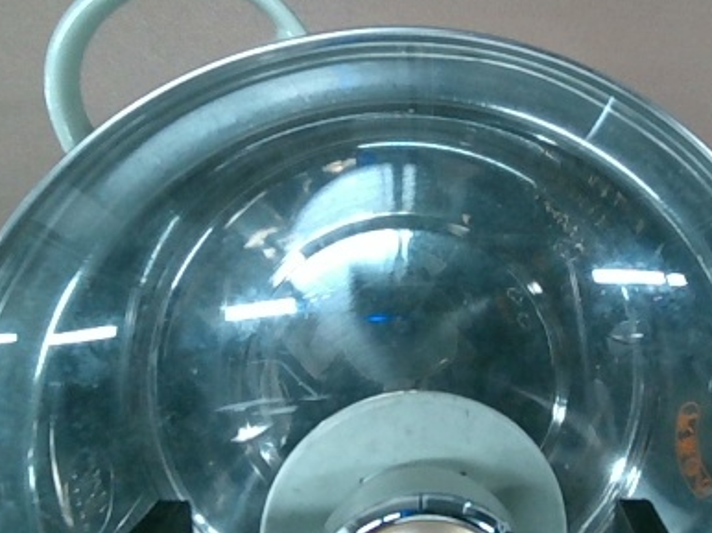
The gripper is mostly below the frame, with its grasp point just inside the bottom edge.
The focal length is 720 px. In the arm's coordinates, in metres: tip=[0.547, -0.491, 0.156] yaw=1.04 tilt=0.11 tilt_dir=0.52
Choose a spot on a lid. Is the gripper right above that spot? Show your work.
Lid: pixel (336, 220)
Going straight down, the gripper lands at: (405, 516)
Error right in the image ≈ -0.015 m
Error up in the image ≈ 0.064 m
Image right, in the arm's axes = (cos(yaw), sin(yaw)) = (cos(1.04), sin(1.04)) = (0.506, 0.862)
Image up, in the arm's axes = (-sin(yaw), cos(yaw)) = (-0.862, 0.506)
Move = error right · image right + error up · image up = -0.015 · (0.506, 0.862) + 0.064 · (-0.862, 0.506) = (-0.063, 0.019) m
Target = tip + move = (0.547, -0.491) + (-0.063, 0.019) = (0.484, -0.472) m
Length of the move = √((-0.063)² + 0.019²) = 0.066 m
Lined up (within 0.02 m)? 0.066 ≥ 0.02, so no
